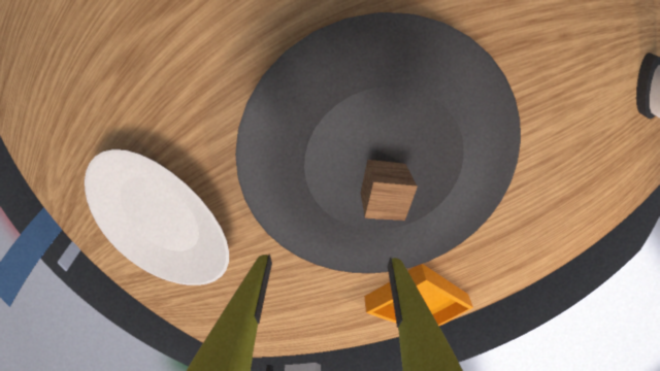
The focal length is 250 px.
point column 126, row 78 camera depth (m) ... 0.14
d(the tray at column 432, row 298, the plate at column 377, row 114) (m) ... 0.27
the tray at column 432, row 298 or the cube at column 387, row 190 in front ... cube
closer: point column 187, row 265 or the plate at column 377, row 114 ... plate at column 377, row 114
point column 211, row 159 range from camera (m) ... 0.18
